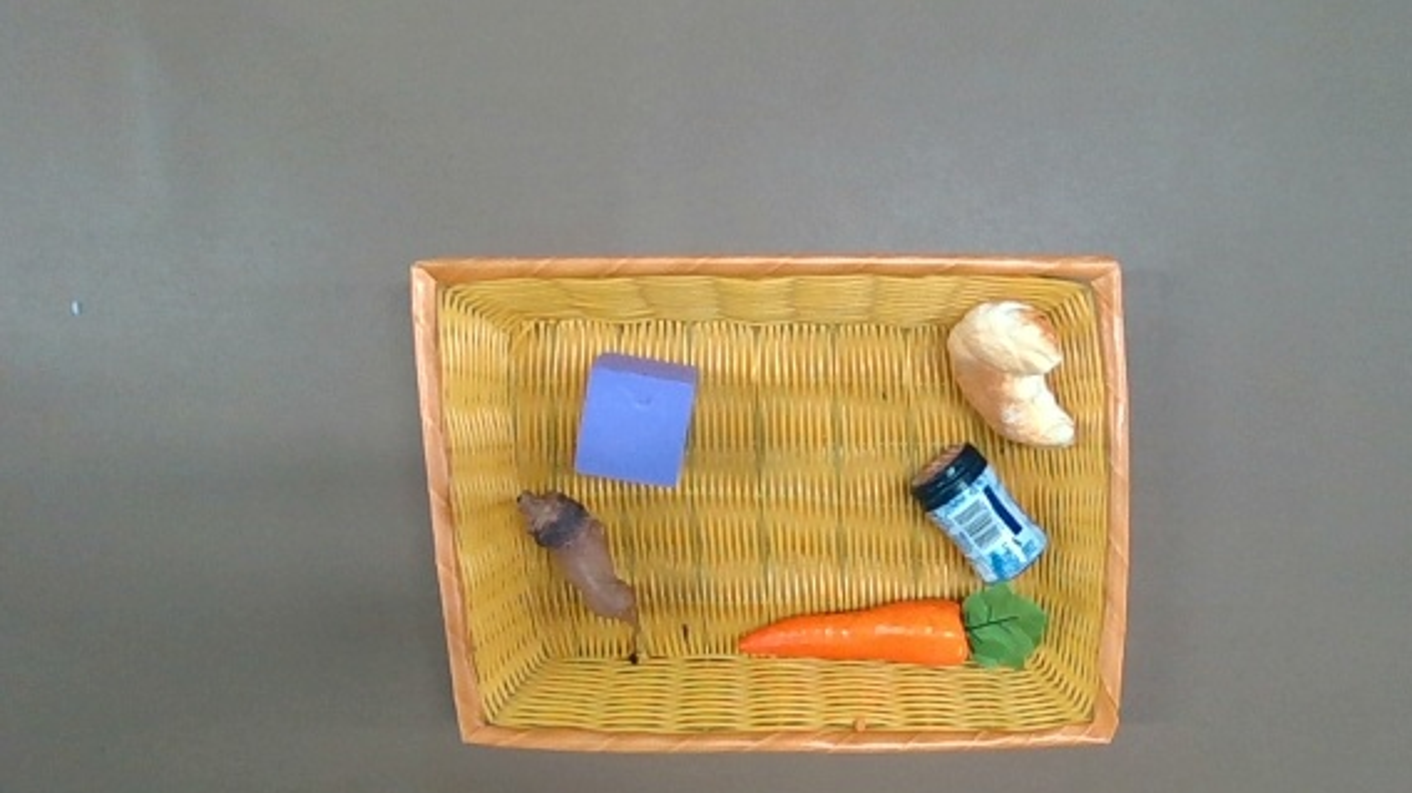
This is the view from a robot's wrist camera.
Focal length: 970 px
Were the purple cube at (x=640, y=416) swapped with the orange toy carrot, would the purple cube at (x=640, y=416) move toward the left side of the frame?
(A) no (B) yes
(A)
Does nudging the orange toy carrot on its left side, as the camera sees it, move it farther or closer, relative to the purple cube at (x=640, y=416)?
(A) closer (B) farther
(B)
